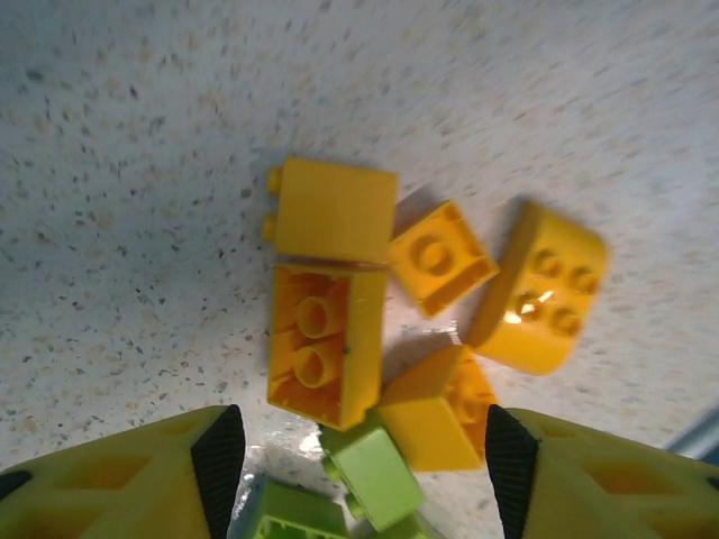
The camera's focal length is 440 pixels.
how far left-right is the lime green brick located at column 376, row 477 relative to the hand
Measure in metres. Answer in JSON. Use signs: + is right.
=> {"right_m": 0.004}
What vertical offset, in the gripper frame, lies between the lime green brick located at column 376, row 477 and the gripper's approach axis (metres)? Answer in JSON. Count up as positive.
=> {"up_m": -0.050}
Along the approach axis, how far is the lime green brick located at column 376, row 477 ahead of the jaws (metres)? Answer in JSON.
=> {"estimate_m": 0.026}
